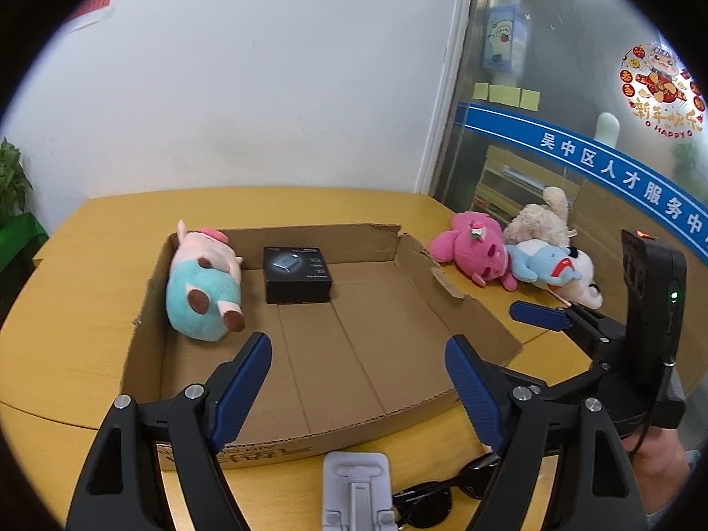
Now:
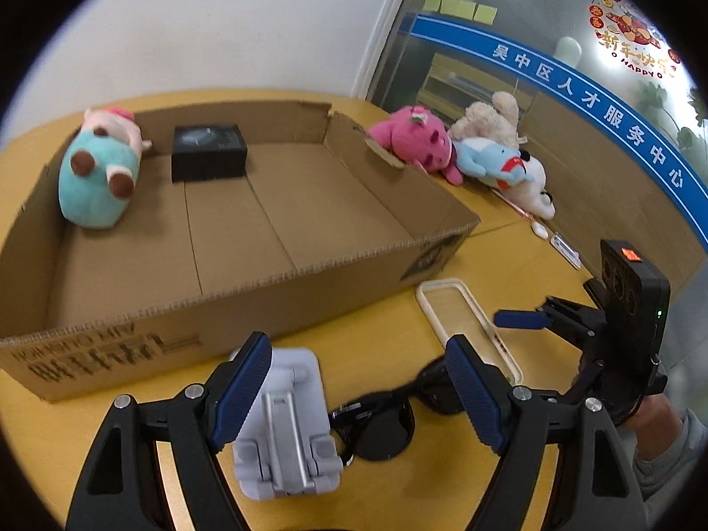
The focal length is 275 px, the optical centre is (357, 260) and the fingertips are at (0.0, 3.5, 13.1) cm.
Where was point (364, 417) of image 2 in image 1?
[416, 499]
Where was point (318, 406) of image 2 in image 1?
[386, 491]
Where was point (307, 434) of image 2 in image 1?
[376, 509]
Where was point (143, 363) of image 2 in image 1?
[263, 459]
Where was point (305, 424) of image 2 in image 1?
[376, 503]
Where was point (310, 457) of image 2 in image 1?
[376, 523]
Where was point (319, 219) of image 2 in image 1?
[393, 346]
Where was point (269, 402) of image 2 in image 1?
[353, 488]
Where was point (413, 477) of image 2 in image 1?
out of view
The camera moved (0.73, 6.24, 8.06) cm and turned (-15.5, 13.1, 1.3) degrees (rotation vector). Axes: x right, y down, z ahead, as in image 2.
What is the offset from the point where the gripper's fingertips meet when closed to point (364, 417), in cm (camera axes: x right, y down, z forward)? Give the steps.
Same point in image 1: (416, 499)
Lens distortion: too large to triangulate
Estimated depth: about 17.2 cm
Right of the camera: about 0.5 cm
Down from the camera: about 11.1 cm
Offset = (right, down, depth) - fingertips = (0.5, 11.1, 17.2) - (0.0, 3.5, 13.1) = (0.5, 7.6, 4.1) cm
Between the fingers? no
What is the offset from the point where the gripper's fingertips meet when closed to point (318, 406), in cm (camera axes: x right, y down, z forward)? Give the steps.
Same point in image 1: (386, 491)
Lens distortion: too large to triangulate
Estimated depth: about 16.4 cm
Right of the camera: about -2.6 cm
Down from the camera: about 9.7 cm
Offset = (right, down, depth) - fingertips = (-2.6, 9.7, 16.4) - (0.0, 3.5, 13.1) = (-2.6, 6.2, 3.3) cm
Between the fingers? no
